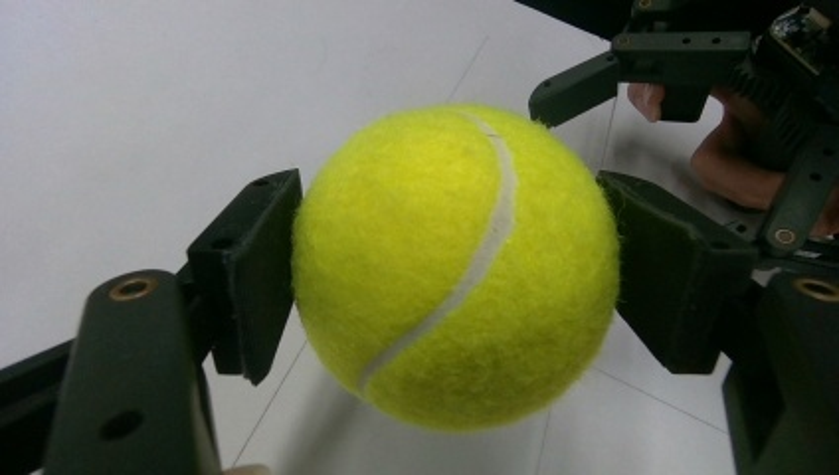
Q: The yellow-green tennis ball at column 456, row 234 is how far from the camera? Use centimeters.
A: About 7.1 cm from the camera.
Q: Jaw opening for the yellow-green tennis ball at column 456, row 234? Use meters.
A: roughly 0.064 m
